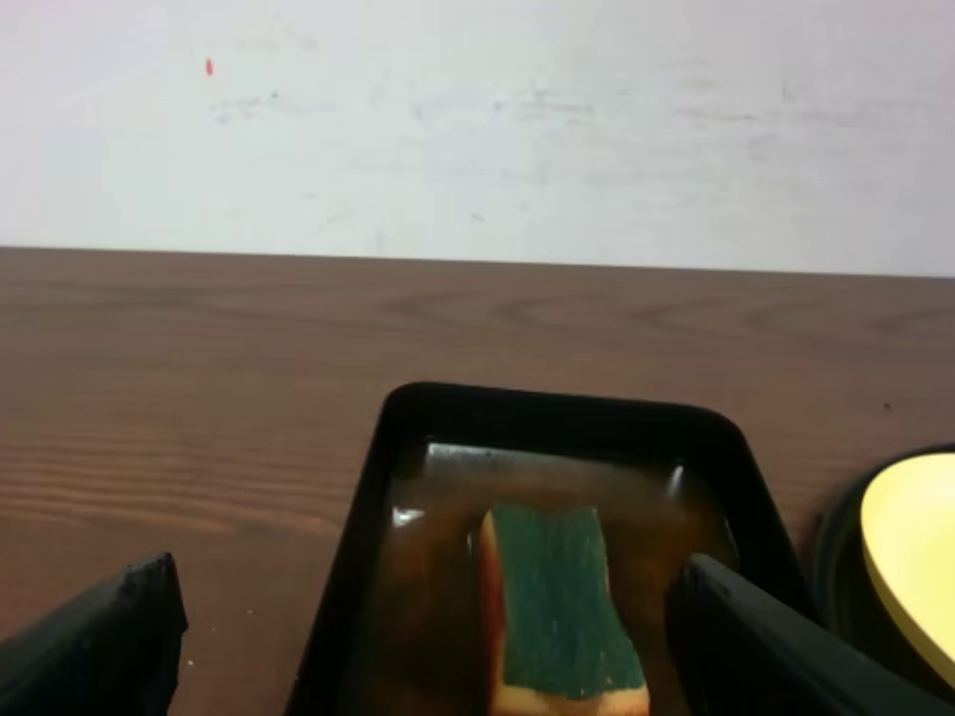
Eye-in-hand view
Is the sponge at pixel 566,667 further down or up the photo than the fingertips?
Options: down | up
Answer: down
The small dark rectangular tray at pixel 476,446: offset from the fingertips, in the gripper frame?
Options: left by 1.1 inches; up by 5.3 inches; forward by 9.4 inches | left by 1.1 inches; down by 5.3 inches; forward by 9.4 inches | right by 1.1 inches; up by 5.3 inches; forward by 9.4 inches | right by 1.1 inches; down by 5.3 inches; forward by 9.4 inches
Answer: right by 1.1 inches; down by 5.3 inches; forward by 9.4 inches
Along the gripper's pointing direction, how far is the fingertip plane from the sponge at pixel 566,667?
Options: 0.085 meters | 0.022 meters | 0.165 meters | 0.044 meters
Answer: 0.085 meters
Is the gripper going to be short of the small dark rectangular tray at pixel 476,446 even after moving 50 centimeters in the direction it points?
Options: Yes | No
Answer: No
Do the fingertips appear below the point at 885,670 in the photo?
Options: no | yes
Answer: no
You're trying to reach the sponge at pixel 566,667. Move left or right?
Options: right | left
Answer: right
